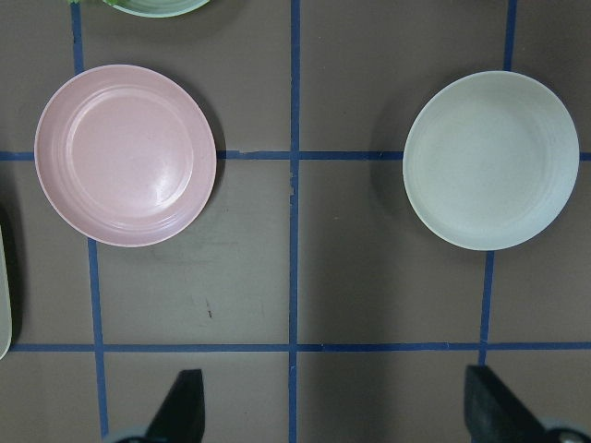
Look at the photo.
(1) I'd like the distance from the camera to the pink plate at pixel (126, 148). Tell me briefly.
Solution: About 49.4 cm.
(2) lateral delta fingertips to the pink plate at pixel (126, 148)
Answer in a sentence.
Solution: It comes to 21.4 cm to the left.
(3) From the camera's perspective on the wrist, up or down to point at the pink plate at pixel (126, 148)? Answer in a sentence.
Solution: Go up.
